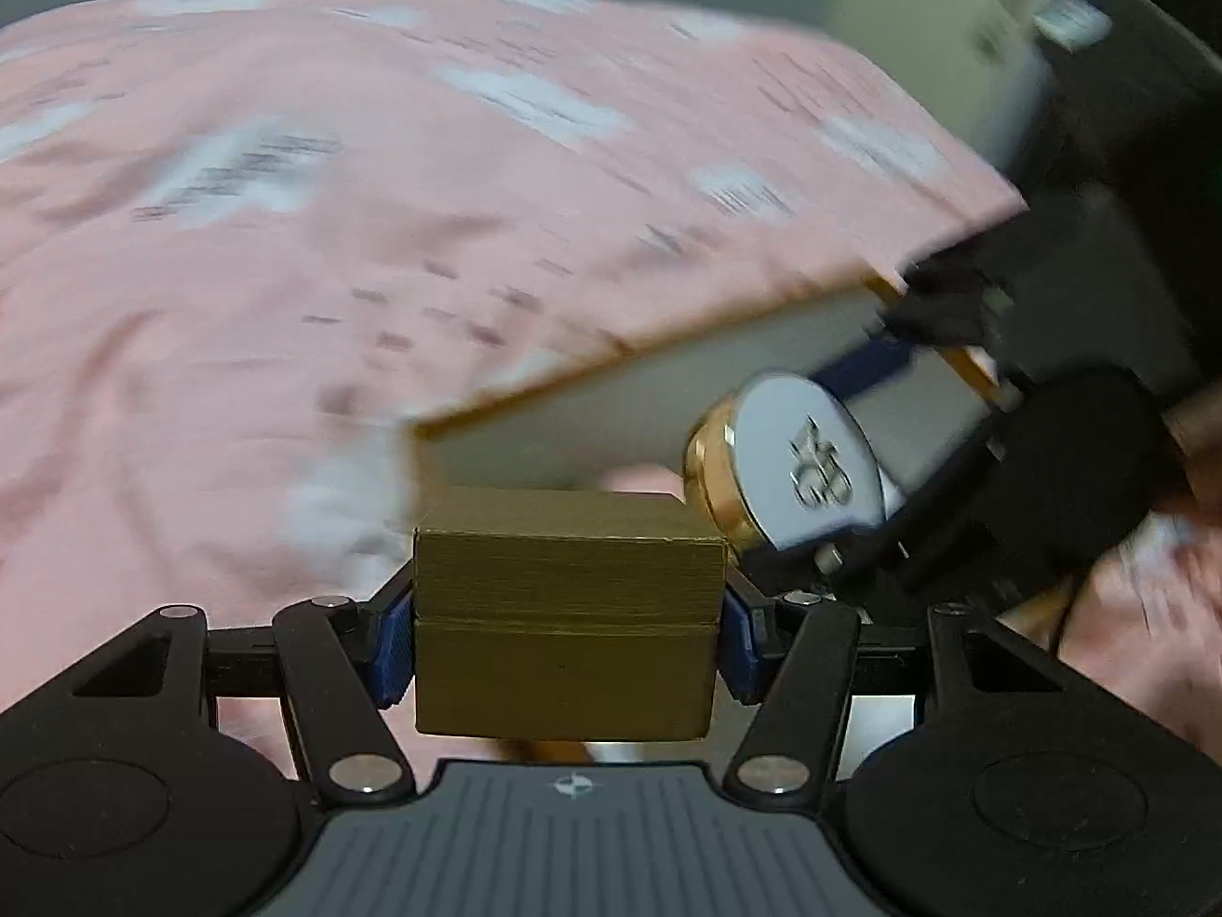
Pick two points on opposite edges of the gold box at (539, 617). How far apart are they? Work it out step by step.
Actual size ≈ 5.3 cm
Opposite edges: (415, 613), (718, 623)
Apparent size = √((718 - 415)² + (623 - 613)²) = 303 px
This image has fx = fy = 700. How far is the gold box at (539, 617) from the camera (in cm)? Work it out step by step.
Distance = focal length · actual size / apparent size = 700 · 5.3 / 303 = 12.2 cm
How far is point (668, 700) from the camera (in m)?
0.118
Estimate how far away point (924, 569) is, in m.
0.125
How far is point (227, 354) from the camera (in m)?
0.350
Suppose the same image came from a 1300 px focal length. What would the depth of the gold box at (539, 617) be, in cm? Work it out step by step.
Distance = focal length · actual size / apparent size = 1300 · 5.3 / 303 = 22.7 cm
